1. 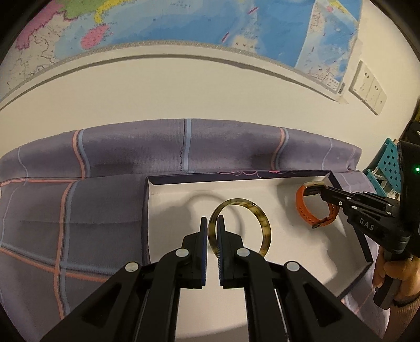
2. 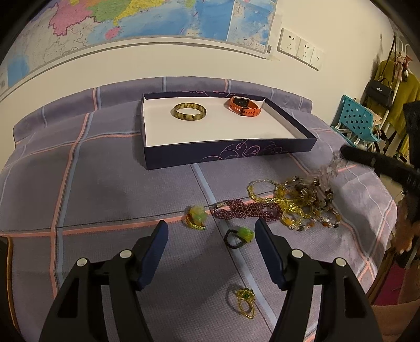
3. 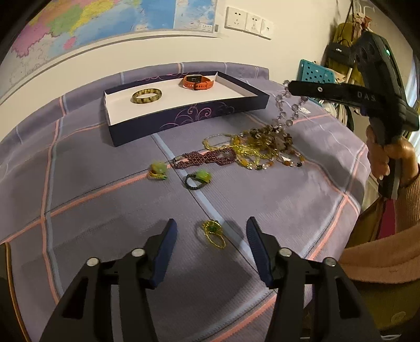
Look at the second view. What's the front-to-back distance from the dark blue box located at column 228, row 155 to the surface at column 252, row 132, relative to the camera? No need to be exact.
65 millimetres

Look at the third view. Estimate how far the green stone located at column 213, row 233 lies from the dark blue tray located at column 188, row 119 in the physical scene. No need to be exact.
168 millimetres

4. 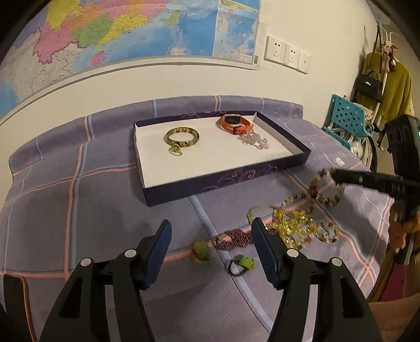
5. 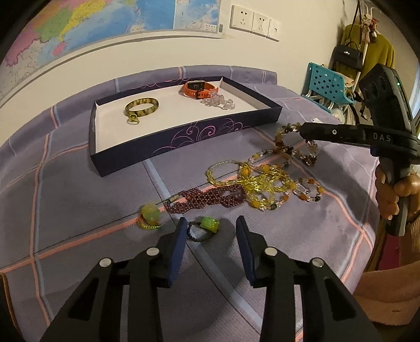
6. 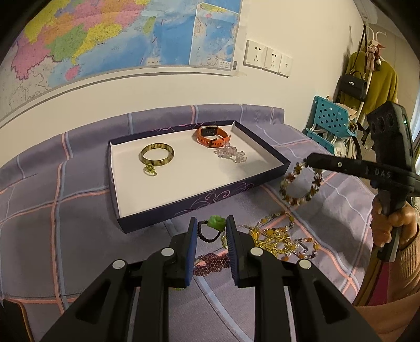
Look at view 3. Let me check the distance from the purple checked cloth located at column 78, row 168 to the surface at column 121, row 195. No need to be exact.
84 millimetres

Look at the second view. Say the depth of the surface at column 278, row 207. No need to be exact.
164 millimetres

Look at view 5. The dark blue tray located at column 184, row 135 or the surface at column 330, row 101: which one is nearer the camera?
The dark blue tray located at column 184, row 135

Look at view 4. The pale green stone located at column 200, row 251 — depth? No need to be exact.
142 millimetres

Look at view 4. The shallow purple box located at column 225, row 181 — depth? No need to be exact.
209 millimetres

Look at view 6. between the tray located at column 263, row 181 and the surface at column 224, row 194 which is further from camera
The tray located at column 263, row 181

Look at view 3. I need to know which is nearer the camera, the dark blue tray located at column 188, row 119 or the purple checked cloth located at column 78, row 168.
The purple checked cloth

